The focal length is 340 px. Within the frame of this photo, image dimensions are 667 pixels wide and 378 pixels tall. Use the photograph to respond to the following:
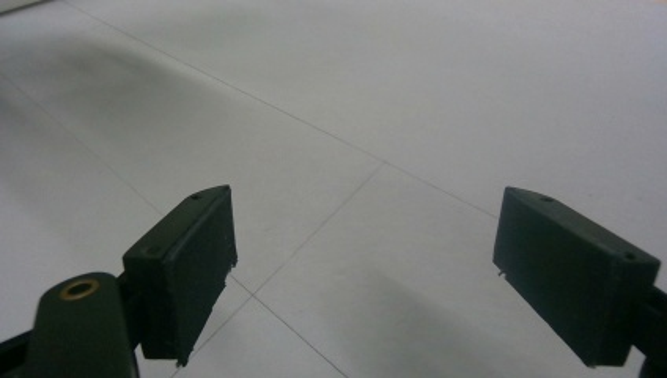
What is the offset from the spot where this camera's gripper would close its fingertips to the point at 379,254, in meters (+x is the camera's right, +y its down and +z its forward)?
(0.011, 0.021, 0.032)

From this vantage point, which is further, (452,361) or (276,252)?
(276,252)

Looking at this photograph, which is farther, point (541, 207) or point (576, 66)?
point (576, 66)

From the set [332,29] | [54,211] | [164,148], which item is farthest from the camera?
[332,29]

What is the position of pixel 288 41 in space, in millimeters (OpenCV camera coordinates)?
(-35, -118, 274)

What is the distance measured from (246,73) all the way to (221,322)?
0.178 metres

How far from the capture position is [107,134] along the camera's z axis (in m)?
0.205

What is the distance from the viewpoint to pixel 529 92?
0.217 meters

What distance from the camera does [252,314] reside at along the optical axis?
0.130m

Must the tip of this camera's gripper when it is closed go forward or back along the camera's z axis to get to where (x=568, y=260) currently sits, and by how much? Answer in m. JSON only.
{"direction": "back", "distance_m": 0.047}

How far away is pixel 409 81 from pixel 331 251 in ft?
0.456

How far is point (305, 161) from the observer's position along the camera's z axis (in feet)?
0.600

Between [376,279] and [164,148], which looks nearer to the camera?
[376,279]

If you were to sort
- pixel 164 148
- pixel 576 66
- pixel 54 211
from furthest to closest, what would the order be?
pixel 576 66, pixel 164 148, pixel 54 211

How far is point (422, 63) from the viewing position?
0.800 ft

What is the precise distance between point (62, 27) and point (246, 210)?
0.298m

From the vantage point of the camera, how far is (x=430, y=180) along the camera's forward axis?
0.559 ft

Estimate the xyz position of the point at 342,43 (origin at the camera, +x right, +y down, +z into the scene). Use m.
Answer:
(0.007, -0.114, 0.269)

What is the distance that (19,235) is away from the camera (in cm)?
15.8

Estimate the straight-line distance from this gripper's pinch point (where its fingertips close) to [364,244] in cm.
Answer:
4.0

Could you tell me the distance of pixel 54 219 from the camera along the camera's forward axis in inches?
6.44

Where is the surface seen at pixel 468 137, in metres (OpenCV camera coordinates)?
(0.075, -0.028, 0.190)

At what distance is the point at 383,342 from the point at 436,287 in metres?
0.031

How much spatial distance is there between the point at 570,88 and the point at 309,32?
0.195 m

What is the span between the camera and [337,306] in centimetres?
13.1

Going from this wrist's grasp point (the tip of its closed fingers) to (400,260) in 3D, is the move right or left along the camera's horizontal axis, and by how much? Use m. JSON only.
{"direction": "right", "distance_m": 0.019}

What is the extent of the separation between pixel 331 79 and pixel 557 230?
7.59 inches
